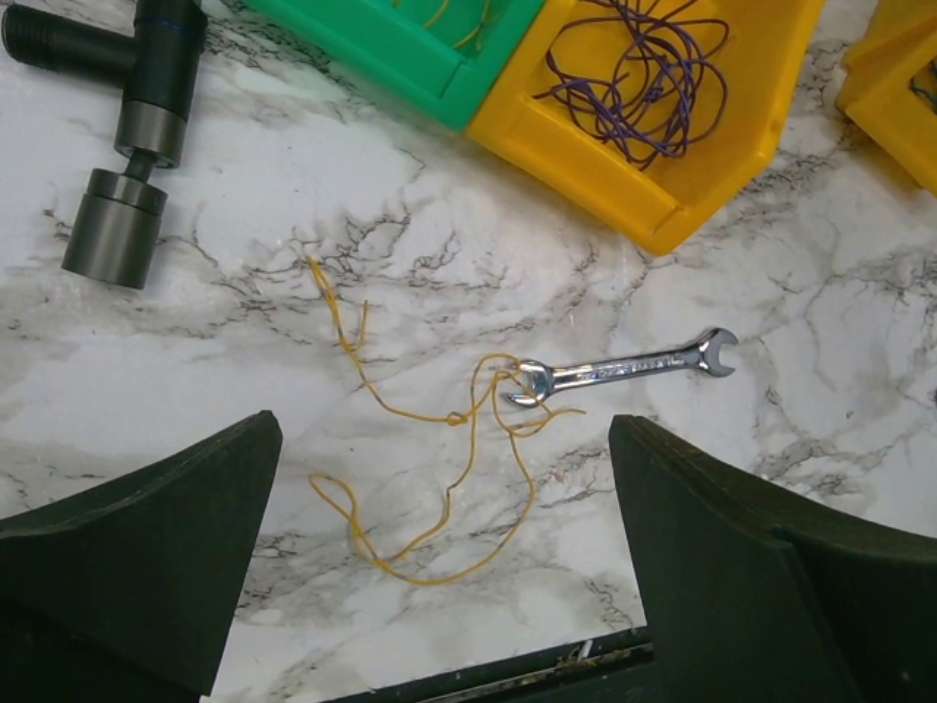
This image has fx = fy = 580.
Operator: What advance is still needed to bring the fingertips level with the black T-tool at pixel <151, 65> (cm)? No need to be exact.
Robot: Roughly 15 cm
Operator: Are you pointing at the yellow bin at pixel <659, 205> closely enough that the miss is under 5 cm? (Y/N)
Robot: N
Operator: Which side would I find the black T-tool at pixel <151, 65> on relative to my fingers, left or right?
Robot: Left
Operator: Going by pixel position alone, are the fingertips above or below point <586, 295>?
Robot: Below
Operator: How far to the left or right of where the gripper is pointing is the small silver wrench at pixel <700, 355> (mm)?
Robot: Right by 138 mm
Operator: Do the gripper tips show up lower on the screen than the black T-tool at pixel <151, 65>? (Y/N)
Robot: Y
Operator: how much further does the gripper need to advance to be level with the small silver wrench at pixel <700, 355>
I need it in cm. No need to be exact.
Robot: Roughly 13 cm
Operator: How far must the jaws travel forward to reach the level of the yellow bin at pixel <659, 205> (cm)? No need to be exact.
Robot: Roughly 15 cm
